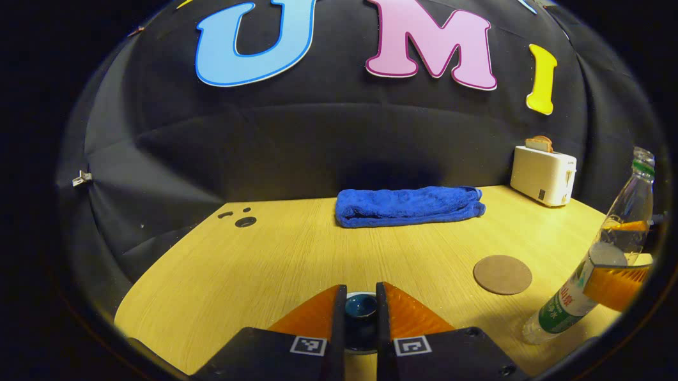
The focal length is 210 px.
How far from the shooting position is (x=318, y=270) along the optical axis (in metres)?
0.295

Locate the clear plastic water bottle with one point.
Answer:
[606, 259]

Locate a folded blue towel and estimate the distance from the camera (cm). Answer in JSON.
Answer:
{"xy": [409, 206], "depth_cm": 47.2}

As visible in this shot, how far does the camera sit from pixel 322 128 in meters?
0.461

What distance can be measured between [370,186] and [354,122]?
8.00 inches

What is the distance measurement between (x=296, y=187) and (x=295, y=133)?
173 millimetres

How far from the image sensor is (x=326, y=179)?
0.545 metres

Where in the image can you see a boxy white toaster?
(543,175)

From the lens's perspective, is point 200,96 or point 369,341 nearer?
point 369,341

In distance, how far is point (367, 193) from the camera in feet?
1.799

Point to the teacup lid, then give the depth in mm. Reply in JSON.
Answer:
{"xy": [360, 307], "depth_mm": 106}

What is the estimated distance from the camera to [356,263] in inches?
11.99

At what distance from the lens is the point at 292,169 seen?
0.525 m

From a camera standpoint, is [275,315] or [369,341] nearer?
[369,341]

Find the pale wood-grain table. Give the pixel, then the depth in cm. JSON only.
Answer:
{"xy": [254, 265], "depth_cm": 30.7}

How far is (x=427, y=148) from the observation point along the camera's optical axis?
0.492 m

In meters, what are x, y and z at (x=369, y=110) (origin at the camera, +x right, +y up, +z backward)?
(0.066, 0.207, -0.438)

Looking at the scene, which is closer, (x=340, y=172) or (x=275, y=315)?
(x=275, y=315)

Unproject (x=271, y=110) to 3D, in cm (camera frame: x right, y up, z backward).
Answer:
(-16.0, 20.6, -42.6)

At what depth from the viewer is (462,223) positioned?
0.383 metres

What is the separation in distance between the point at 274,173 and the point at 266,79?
27.3 cm

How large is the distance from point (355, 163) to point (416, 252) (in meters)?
0.296

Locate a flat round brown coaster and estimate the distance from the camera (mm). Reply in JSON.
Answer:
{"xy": [502, 274], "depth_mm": 198}
